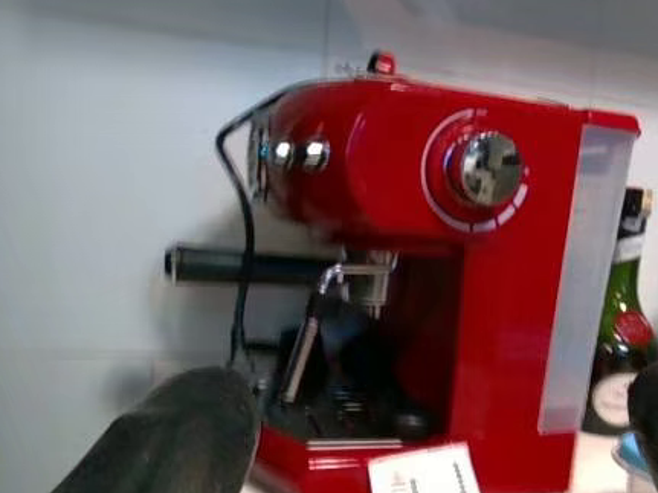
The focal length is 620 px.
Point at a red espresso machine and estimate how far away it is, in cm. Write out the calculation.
Location: (470, 205)
Edges: (444, 87), (444, 443)
Span in the image = 443 − 87 = 356 px
Real span ≈ 22.7 cm
Depth = focal length × real span / span in the image = 620 × 22.7 / 356 = 39.5 cm
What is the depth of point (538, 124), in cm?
38.3
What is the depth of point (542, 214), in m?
0.40
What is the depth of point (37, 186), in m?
0.51
